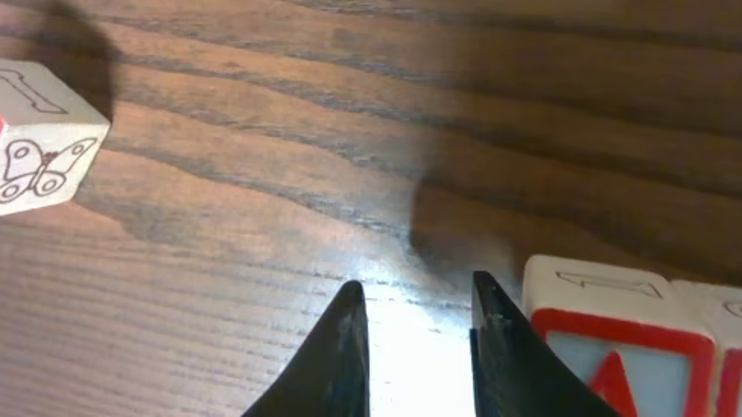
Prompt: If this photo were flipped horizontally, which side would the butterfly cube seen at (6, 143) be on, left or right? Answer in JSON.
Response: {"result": "right"}

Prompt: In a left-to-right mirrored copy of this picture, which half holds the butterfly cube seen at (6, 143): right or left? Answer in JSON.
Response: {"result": "right"}

